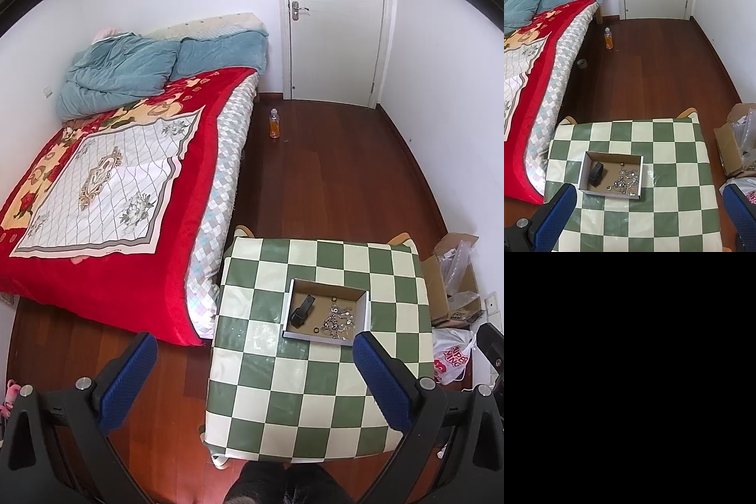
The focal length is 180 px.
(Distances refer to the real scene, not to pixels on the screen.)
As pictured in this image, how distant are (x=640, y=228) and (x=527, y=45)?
1.312 meters

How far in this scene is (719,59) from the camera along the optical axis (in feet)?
4.738

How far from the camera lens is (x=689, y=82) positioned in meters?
1.373

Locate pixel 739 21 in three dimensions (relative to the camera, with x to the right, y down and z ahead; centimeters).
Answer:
(80.6, -83.1, 97.8)

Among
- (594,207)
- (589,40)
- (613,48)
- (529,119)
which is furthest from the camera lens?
(589,40)

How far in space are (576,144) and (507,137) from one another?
30.3 centimetres

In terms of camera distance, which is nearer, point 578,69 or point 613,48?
point 578,69

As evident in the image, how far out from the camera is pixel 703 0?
151.8 centimetres

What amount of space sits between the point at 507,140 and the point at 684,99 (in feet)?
3.829

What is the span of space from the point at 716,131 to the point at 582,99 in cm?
99.0

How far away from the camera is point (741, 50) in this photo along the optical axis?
103.8 centimetres

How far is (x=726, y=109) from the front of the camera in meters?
1.212

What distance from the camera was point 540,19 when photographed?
1.319 m

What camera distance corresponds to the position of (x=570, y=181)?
553 millimetres

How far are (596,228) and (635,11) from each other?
92.76 inches

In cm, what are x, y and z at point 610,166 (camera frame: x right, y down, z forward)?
(-6.6, 13.3, 57.3)

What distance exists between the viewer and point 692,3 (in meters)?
1.796

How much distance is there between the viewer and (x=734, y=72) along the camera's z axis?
1.201 metres

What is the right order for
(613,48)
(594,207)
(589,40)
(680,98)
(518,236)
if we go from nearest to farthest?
(518,236) < (594,207) < (680,98) < (613,48) < (589,40)

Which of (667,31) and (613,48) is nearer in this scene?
(613,48)

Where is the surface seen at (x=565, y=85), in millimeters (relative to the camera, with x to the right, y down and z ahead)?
(-339, -214, 863)

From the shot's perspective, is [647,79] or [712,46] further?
[712,46]

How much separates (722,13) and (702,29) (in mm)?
531
